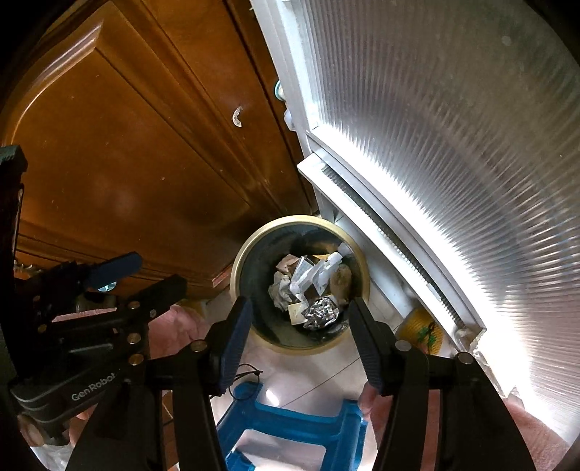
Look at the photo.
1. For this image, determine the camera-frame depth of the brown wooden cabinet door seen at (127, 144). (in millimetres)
about 136 millimeters
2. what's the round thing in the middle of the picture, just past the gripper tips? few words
a bin with trash in it
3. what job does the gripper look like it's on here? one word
Cleaning
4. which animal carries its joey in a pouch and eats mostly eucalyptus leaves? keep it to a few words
the koala
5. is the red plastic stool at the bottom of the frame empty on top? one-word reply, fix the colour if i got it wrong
Blue
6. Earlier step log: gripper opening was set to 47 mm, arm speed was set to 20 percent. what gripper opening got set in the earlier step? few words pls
47 mm
